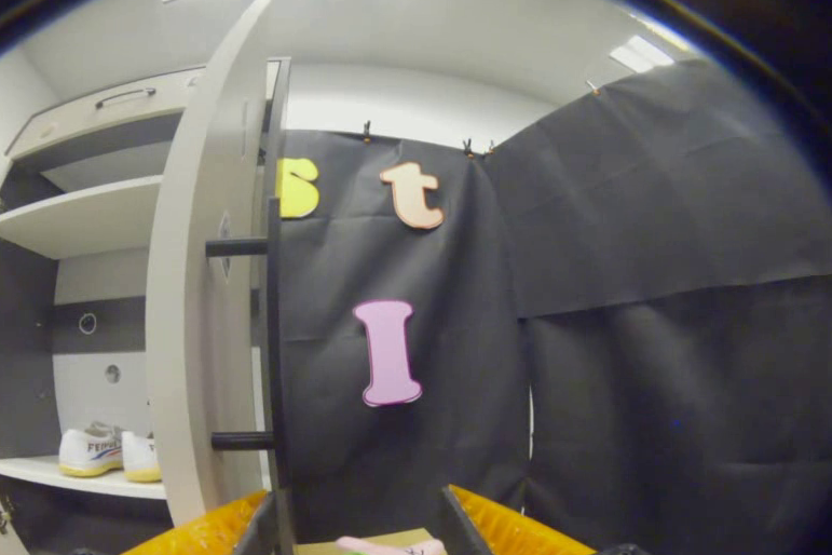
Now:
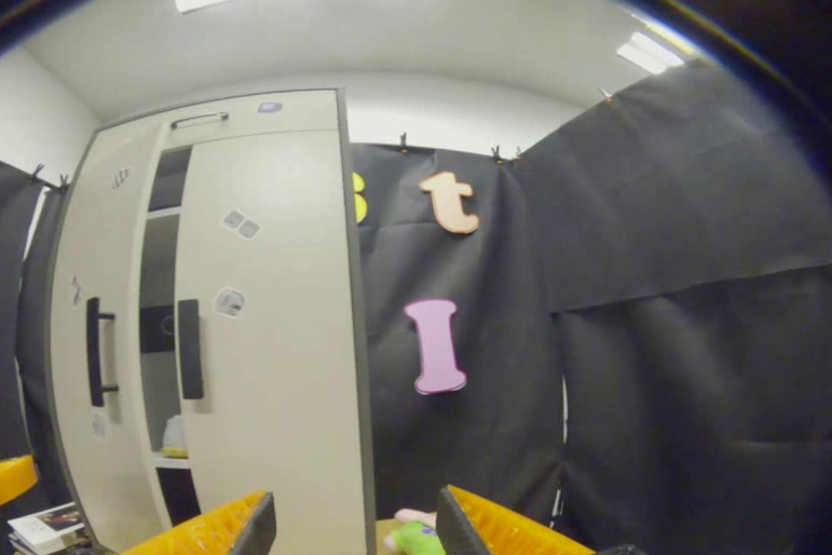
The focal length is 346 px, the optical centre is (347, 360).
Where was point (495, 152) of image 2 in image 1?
[467, 145]
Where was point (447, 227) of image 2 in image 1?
[407, 221]
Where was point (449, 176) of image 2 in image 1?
[413, 167]
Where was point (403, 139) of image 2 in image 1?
[366, 128]
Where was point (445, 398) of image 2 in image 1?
[396, 410]
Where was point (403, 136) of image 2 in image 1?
[366, 125]
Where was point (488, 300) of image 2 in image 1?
[449, 303]
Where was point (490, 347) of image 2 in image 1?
[449, 354]
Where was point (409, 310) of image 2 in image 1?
[359, 312]
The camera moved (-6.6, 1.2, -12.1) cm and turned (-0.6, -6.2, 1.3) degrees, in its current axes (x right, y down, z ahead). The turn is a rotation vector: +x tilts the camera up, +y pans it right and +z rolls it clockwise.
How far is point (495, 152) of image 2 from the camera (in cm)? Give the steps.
Same point in image 1: (467, 145)
Lens distortion: too large to triangulate
Depth ≈ 111.7 cm
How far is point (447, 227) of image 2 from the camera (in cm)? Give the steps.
Same point in image 1: (407, 221)
Lens distortion: too large to triangulate
Depth ≈ 109.3 cm
